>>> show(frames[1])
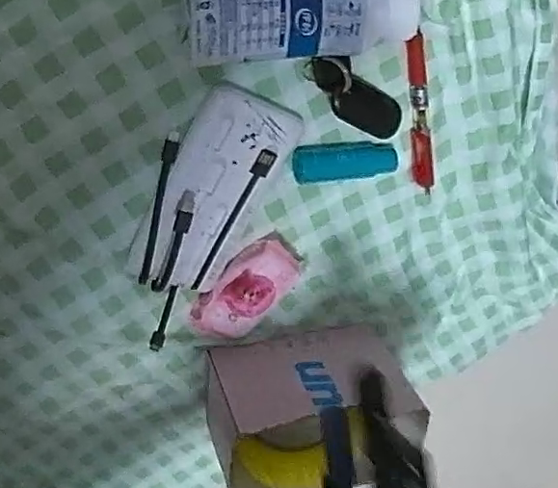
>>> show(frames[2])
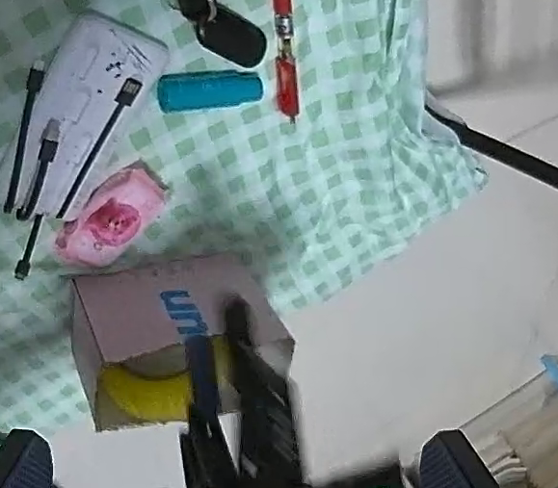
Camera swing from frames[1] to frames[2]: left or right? Right
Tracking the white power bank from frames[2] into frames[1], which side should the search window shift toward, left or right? Right
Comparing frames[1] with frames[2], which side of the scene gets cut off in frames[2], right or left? Left
